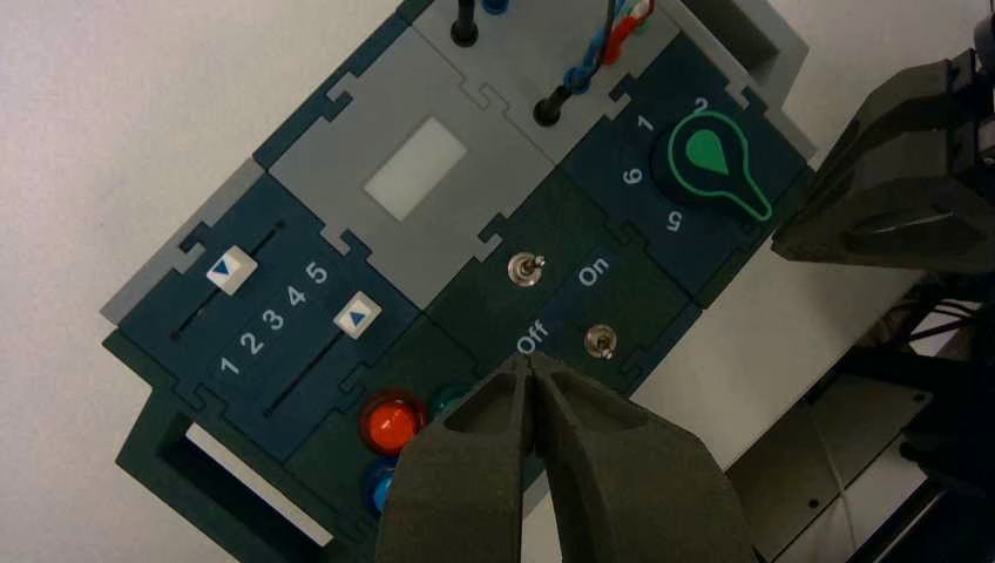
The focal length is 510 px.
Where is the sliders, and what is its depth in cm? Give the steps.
Pixel: (232, 270)
Edges: (217, 287), (246, 253)
Apparent span = √((246 − 217)² + (287 − 253)²) = 45 px
Actual span ≈ 1.9 cm
Depth = focal length × actual span / apparent span = 510 × 1.9 / 45 = 21.5 cm
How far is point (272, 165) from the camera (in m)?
0.24
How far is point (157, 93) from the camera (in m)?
0.31
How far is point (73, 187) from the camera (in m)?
0.30
